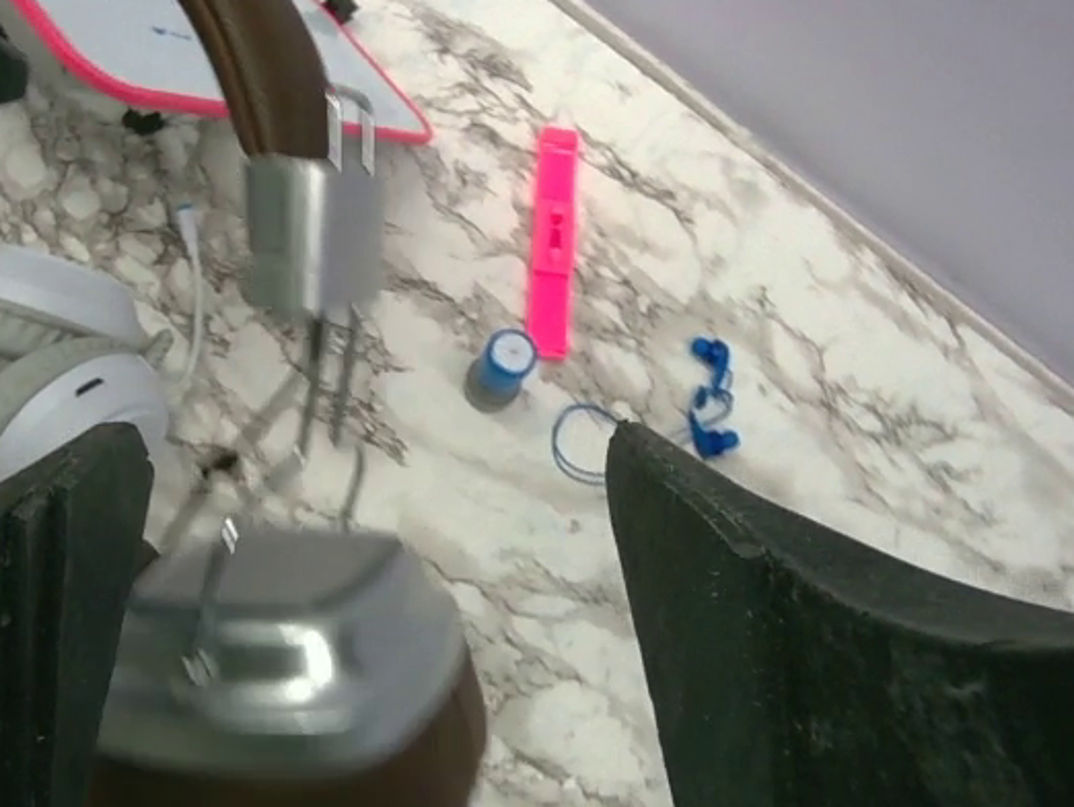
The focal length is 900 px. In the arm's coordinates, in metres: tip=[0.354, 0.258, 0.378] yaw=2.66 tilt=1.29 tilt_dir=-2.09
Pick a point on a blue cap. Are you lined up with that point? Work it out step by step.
Blue cap: pixel (500, 369)
Going straight down, the gripper lands at: (325, 636)
Gap right in the image ≈ 0.089 m
Gap up in the image ≈ 0.130 m
Image right, in the arm's axes = (cos(yaw), sin(yaw)) = (cos(2.66), sin(2.66)) = (-0.886, 0.463)
Image up, in the arm's axes = (-sin(yaw), cos(yaw)) = (-0.463, -0.886)
Move = gap right × image right + gap up × image up = 0.089 × (-0.886, 0.463) + 0.130 × (-0.463, -0.886) = (-0.139, -0.074) m
New position = tip + move = (0.354, 0.258) + (-0.139, -0.074) = (0.215, 0.184) m
Distance to move = √((-0.139)² + (-0.074)²) = 0.157 m
Lined up (within 0.02 m)? 0.157 ≥ 0.02, so no
